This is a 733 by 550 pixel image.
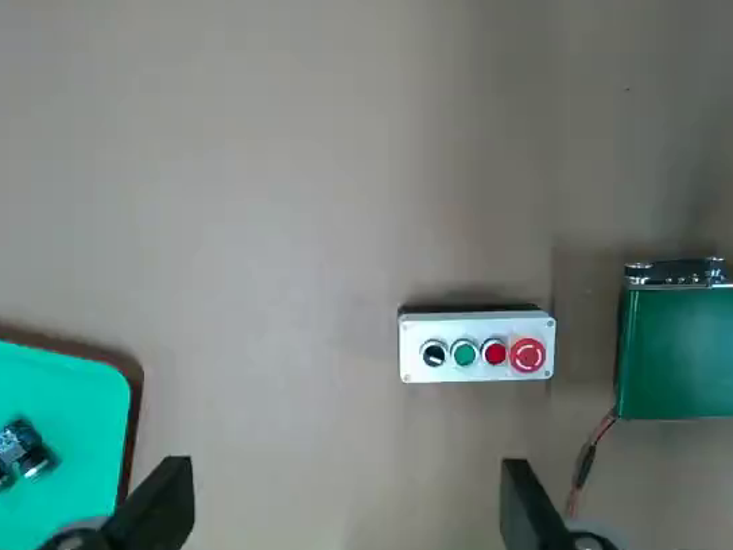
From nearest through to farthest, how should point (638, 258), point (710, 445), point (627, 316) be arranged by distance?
point (627, 316) < point (638, 258) < point (710, 445)

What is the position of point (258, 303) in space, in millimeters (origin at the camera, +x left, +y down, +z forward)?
(131, 36, 635)

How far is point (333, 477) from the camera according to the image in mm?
673

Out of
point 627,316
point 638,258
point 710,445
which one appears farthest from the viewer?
point 710,445

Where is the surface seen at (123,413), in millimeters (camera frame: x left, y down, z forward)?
(294, 168, 629)

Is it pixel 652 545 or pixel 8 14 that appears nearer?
pixel 8 14

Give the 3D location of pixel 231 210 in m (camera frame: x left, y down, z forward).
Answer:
(0.157, -0.074, 0.616)

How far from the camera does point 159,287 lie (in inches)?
24.95

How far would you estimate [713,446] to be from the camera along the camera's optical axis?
25.74 inches

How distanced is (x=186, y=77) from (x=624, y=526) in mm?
785

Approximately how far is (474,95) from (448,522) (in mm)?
539

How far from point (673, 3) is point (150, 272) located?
2.169ft

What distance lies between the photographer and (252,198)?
61.2 cm

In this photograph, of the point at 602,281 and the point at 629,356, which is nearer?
the point at 629,356

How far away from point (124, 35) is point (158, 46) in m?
0.038

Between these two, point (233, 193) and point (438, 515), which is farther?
point (438, 515)

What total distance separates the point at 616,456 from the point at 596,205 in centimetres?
32.6

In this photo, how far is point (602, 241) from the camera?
61.1cm

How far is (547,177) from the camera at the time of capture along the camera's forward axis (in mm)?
600

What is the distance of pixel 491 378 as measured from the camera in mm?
564

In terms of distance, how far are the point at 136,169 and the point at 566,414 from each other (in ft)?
1.967

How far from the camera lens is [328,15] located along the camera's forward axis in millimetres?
576

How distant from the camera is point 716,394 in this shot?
1.884 feet
